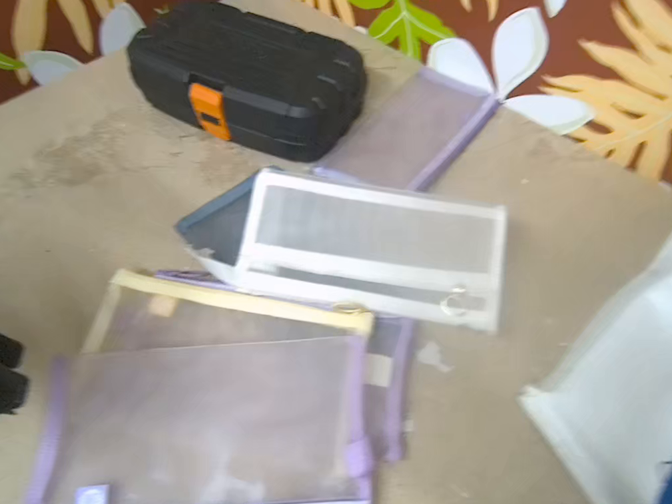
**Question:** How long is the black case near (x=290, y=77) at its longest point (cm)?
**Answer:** 24.9

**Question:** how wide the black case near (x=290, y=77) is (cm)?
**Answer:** 14.3

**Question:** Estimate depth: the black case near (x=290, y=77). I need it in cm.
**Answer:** 45.4

